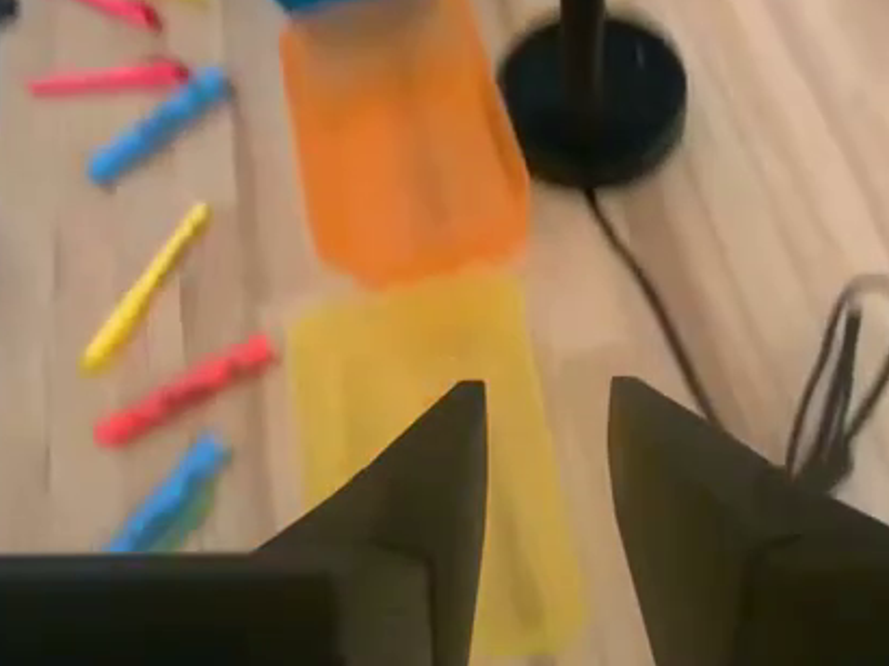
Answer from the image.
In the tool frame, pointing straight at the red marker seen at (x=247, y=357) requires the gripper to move down.
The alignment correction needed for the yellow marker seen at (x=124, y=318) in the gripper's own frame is 248 mm to the left and 124 mm down.
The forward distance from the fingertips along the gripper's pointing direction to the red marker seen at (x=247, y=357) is 291 mm.
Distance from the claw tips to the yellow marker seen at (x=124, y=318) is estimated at 427 mm.
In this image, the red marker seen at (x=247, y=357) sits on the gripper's left.
